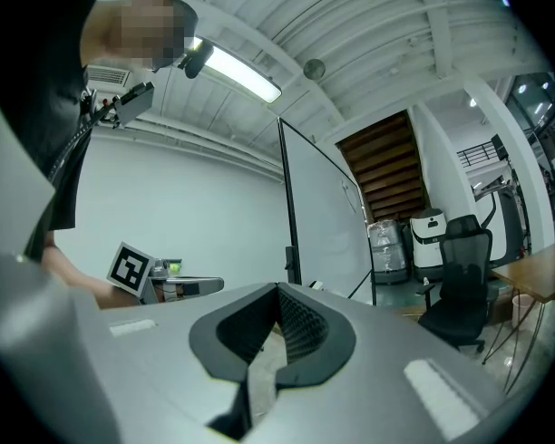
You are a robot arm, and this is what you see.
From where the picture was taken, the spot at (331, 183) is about 0.757 metres away.
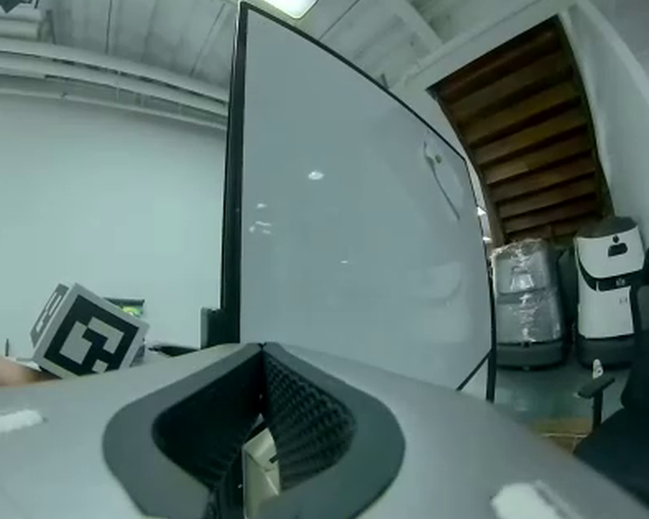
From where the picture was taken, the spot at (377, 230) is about 0.475 metres away.
